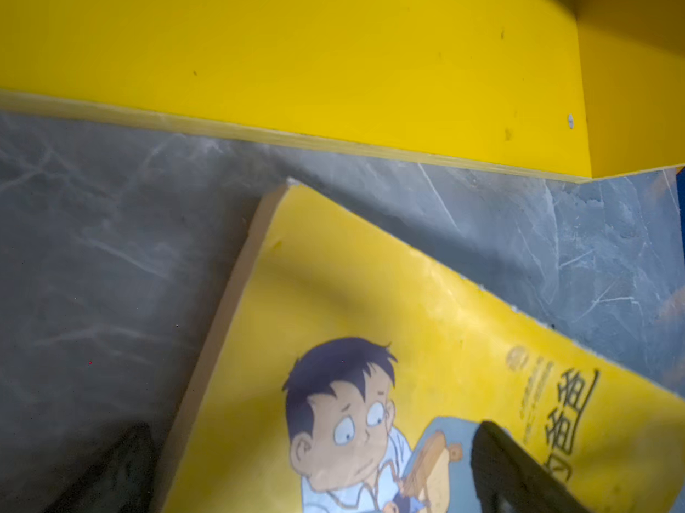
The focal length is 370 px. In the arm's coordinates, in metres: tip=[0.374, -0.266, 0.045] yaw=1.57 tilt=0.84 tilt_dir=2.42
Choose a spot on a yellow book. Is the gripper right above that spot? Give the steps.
Yellow book: at (360, 360)
Where the gripper would land: (289, 434)
Error right in the image ≈ 0.022 m
Error up in the image ≈ 0.017 m
Image right, in the arm's axes = (cos(yaw), sin(yaw)) = (cos(1.57), sin(1.57)) = (0.001, 1.000)
Image up, in the arm's axes = (-sin(yaw), cos(yaw)) = (-1.000, 0.001)
Move = error right × image right + error up × image up = 0.022 × (0.001, 1.000) + 0.017 × (-1.000, 0.001) = (-0.017, 0.022) m
Goal = tip + move = (0.374, -0.266) + (-0.017, 0.022) = (0.357, -0.244) m
Distance to move = √((-0.017)² + 0.022²) = 0.028 m
Lined up (within 0.02 m)? 0.028 ≥ 0.02, so no
